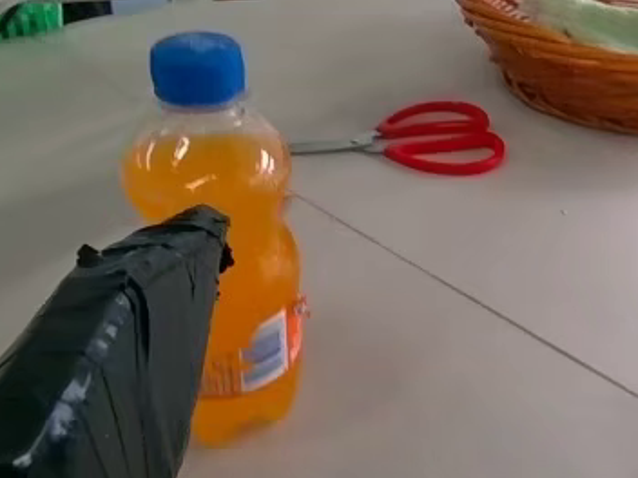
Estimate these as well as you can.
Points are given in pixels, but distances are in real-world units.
<question>what is distance between the spot at pixel (165,154) and the spot at pixel (229,181)
A rough figure will do. Spell it out.</question>
<answer>Two centimetres</answer>
<question>Give the 3D distance separating the spot at pixel (2,4) and the spot at pixel (193,37). A rough figure will do. Spell it out.</question>
<answer>Fifteen centimetres</answer>
<question>Which has more distance from the camera: the spot at pixel (559,406) or the spot at pixel (193,37)?</question>
<answer>The spot at pixel (559,406)</answer>
<question>Is the spot at pixel (2,4) nearer than 61 centimetres to the camera or not?</question>
<answer>Yes</answer>
<question>The spot at pixel (550,375) vs the spot at pixel (229,181): how much deeper into the scene is the first? A rough figure will do. Spell it out.</question>
<answer>Seven centimetres</answer>
<question>The spot at pixel (165,154) further away than the spot at pixel (401,399)?</question>
<answer>No</answer>
<question>The spot at pixel (401,399) from the spot at pixel (559,406), distance? A rough figure will do. Spell it out.</question>
<answer>Seven centimetres</answer>
